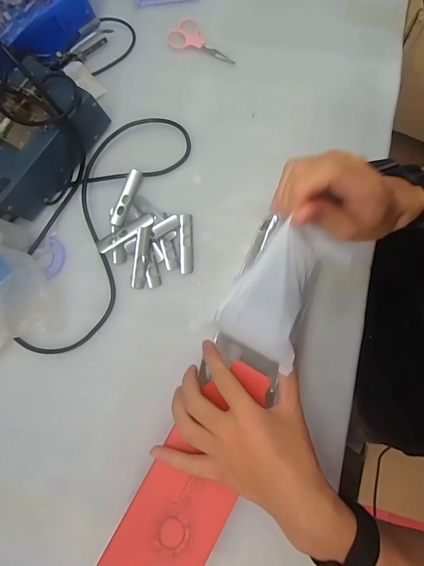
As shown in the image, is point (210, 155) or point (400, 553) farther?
point (210, 155)

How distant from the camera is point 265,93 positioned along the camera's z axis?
43.7cm

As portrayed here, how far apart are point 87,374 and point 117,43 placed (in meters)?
0.472

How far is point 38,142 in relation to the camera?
0.412 meters

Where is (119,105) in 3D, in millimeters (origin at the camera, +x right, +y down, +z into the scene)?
(-132, -264, 473)

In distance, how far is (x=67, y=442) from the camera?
444mm

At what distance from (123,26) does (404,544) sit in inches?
27.70

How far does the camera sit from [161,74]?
46.5 cm

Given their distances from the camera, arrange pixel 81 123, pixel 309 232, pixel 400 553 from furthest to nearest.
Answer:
1. pixel 81 123
2. pixel 400 553
3. pixel 309 232

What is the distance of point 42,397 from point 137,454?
13.8 centimetres

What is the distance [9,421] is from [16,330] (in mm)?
108

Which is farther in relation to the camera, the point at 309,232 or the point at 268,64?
the point at 268,64

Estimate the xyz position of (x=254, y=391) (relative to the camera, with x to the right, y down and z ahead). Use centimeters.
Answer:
(4.2, 9.4, 33.1)

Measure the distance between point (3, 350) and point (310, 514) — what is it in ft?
1.263

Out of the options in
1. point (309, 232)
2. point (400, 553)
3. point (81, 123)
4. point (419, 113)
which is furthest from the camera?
point (419, 113)

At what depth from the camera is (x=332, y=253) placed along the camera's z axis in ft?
0.877

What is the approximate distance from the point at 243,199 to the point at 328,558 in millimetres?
362

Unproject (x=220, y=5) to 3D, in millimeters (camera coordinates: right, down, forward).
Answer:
(14, -429, 456)

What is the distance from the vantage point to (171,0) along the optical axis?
0.468m

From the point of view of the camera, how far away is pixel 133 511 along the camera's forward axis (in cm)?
35.1

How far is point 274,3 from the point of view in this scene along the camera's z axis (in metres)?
0.451

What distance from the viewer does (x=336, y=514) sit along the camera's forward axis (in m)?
0.290
